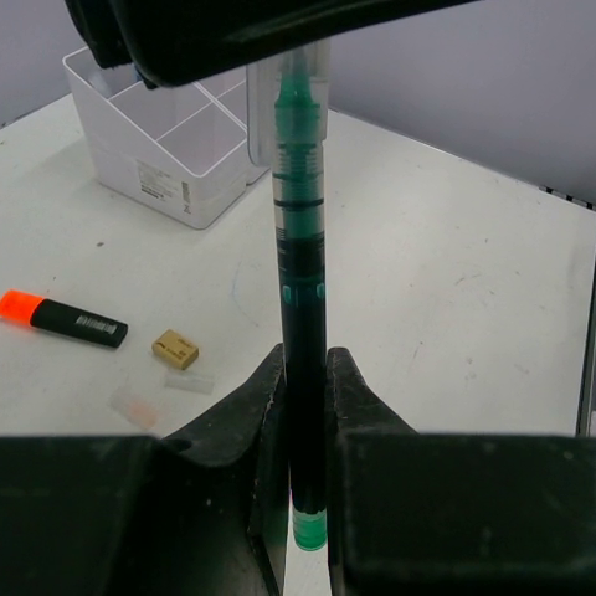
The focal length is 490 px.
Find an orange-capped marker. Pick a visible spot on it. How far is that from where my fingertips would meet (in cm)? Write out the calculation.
Where the fingertips would meet: at (313, 357), depth ≈ 14.9 cm
Orange-capped marker: at (26, 309), depth ≈ 40.4 cm
Ahead = object depth - fingertip depth = 40.4 - 14.9 = 25.5 cm
Right of the fingertips ≈ -24.9 cm
Down from the fingertips ≈ -1.1 cm
Total distance = √(ahead² + right² + down²) = √(25.5² + (-24.9)² + (-1.1)²) = 35.7 cm
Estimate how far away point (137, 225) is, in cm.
50.5
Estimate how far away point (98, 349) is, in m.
0.407
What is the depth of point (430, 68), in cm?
67.5
